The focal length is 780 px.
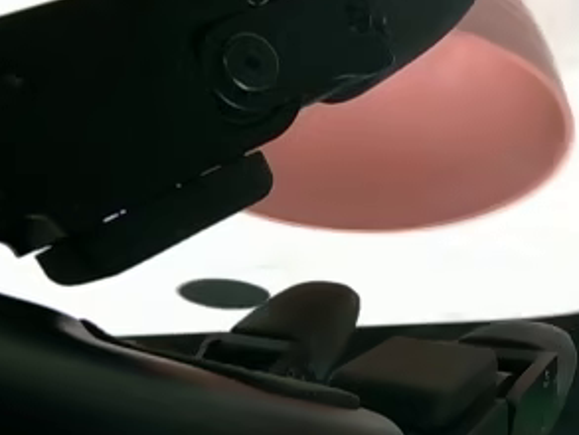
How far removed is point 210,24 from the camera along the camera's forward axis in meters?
0.091

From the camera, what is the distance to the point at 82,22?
8.2 cm

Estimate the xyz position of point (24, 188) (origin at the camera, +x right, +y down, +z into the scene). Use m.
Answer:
(-0.025, -0.003, 0.080)

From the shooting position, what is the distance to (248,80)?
95 millimetres

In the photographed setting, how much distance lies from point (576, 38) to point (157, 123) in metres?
0.225

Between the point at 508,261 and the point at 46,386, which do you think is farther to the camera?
the point at 508,261

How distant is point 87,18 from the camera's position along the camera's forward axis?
0.271ft

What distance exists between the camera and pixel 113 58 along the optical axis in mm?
85

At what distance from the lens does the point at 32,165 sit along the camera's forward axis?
8.0 centimetres

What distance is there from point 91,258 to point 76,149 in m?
0.014

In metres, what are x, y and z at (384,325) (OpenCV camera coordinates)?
(0.070, 0.080, 0.573)

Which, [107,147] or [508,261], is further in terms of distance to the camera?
[508,261]

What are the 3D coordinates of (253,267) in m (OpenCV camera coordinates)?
(-0.020, 0.031, 0.480)

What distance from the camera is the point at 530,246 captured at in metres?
0.437

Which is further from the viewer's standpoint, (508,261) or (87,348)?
(508,261)

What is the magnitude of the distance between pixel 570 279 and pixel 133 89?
44.2 centimetres

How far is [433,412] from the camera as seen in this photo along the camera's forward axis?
10.9 cm

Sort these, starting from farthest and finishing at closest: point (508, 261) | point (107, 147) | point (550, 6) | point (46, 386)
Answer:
point (508, 261), point (550, 6), point (107, 147), point (46, 386)

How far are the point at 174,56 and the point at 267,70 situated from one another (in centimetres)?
1.2

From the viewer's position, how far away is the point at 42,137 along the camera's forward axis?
0.265 feet

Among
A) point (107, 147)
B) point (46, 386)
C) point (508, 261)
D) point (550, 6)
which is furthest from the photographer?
point (508, 261)
